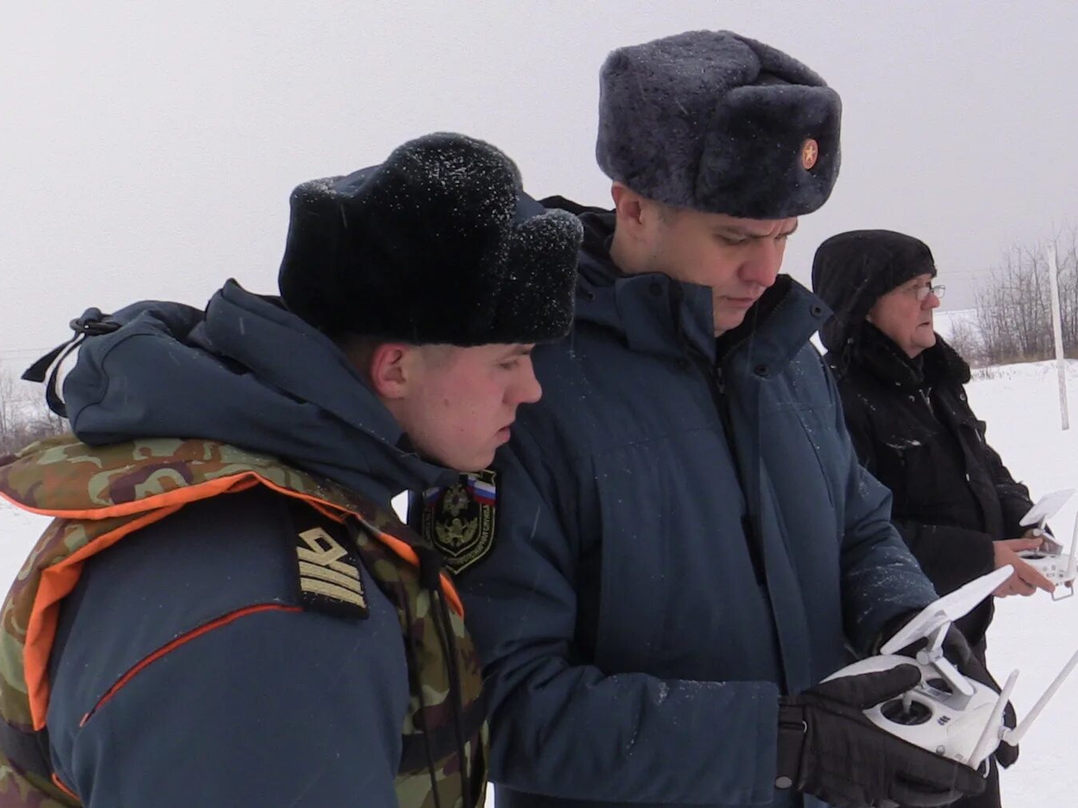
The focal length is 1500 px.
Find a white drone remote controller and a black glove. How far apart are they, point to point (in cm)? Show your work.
White drone remote controller: pixel (949, 691), depth ~ 156.1 cm
Black glove: pixel (863, 749), depth ~ 142.1 cm
Offset in the image plane ~ 11.2 cm
Depth offset = 156.1 - 142.1 = 14.0 cm
Total distance = sqrt(offset in the image plane**2 + depth offset**2) = sqrt(11.2**2 + 14.0**2) = 17.9 cm
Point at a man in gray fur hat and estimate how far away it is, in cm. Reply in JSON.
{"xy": [689, 501], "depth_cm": 153.7}
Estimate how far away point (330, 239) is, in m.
1.22
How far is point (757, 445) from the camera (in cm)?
160.9
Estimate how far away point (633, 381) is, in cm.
156.6
